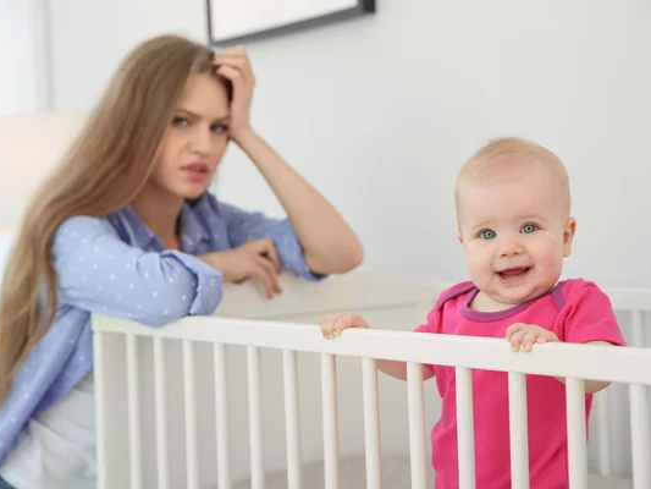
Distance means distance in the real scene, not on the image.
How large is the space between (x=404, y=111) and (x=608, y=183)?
0.42 metres

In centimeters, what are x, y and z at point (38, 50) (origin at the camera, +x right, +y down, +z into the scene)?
(-77, -52, 254)

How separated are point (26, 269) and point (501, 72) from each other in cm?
75

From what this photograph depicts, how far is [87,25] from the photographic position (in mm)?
2405

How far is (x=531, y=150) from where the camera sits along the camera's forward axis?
849mm

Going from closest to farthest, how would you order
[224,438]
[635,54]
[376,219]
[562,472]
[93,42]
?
[562,472], [224,438], [635,54], [376,219], [93,42]

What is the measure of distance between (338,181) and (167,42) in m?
0.49

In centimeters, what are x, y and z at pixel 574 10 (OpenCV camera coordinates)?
(35, -33, 132)

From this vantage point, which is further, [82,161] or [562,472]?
[82,161]

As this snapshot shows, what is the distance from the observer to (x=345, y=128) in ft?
5.64

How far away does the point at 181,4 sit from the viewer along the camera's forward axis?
6.84 ft

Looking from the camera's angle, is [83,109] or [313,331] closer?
[313,331]

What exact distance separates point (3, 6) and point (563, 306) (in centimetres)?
219

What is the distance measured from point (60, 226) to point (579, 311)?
70 centimetres

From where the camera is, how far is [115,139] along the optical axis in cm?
129

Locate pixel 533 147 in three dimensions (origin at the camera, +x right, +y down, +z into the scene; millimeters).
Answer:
(191, -89, 856)

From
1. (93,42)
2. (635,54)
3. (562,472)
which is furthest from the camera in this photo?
(93,42)

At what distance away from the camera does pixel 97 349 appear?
1203 mm

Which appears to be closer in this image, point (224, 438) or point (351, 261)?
point (224, 438)

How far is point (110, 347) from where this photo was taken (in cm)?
121

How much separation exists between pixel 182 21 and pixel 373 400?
1.44 m

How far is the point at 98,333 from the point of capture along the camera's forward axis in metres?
1.21

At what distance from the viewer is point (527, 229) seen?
2.79ft
